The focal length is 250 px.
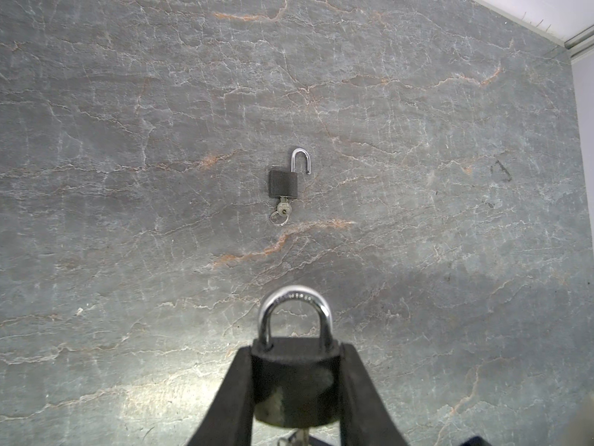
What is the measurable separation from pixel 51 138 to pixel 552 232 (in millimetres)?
710

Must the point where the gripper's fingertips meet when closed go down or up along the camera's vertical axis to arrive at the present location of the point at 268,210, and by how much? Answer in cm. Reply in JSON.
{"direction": "up", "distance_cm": 6.3}

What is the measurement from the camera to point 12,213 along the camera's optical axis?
21.0 centimetres

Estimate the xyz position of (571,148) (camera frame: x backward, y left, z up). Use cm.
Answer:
(-49.4, -52.8, 13.4)

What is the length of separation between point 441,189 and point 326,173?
0.185 meters

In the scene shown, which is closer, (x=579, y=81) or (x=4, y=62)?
(x=4, y=62)

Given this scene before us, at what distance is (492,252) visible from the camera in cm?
39.0

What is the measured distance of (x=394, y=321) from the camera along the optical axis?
32.0cm

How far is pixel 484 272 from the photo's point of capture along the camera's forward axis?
0.380 m

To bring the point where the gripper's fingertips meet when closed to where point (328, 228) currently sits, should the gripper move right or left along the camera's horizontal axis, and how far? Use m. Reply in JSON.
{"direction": "right", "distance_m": 0.042}

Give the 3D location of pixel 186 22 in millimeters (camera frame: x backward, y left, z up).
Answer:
(-278, 126, 213)

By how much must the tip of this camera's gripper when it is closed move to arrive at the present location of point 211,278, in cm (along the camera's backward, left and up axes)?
(-16.1, 8.4, -0.3)

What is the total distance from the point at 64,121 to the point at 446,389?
51.6cm

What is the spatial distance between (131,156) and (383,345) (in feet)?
1.127

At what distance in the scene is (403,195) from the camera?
347 millimetres

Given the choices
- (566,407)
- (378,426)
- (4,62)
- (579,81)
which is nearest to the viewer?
(378,426)

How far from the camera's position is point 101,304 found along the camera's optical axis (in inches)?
8.78

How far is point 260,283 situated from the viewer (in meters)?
0.271

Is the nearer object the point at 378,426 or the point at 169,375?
the point at 378,426

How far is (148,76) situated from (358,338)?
0.358 meters

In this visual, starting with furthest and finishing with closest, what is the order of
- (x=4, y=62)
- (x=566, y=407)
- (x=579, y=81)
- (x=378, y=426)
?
(x=579, y=81) > (x=566, y=407) > (x=4, y=62) > (x=378, y=426)

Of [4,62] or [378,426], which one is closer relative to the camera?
[378,426]

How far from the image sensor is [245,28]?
30.0 cm

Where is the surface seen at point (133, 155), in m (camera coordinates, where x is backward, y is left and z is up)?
(-0.245, 0.164, 0.063)

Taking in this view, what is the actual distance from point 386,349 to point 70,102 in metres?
0.420

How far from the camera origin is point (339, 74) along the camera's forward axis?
33.7cm

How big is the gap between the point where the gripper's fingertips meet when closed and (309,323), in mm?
198
